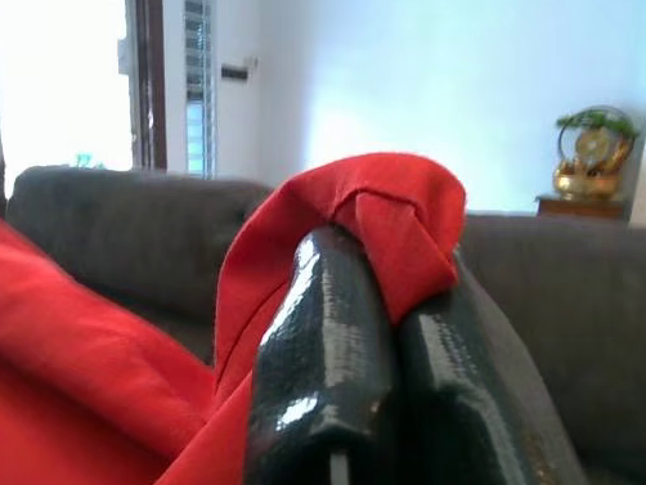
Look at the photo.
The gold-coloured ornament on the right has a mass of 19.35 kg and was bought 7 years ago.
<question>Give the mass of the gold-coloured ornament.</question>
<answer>The gold-coloured ornament has a mass of 19.35 kg.</answer>
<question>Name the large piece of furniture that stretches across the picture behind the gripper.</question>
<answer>A dark grey sofa</answer>
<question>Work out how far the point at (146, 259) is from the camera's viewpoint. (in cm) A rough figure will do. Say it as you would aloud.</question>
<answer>eighty-three centimetres</answer>
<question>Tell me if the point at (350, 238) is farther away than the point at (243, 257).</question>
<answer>no</answer>
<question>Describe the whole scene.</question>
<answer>A black gripper holds a bunched piece of red cloth in the foreground. Behind it is a dark grey sofa against a pale wall, with a bright opening on the left. A gold-coloured ornament with some greenery stands on the right.</answer>
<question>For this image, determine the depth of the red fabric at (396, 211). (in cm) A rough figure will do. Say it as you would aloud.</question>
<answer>seven centimetres</answer>
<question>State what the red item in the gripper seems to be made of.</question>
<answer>Cloth</answer>
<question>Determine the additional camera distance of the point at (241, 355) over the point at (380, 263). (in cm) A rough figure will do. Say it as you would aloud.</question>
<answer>four centimetres</answer>
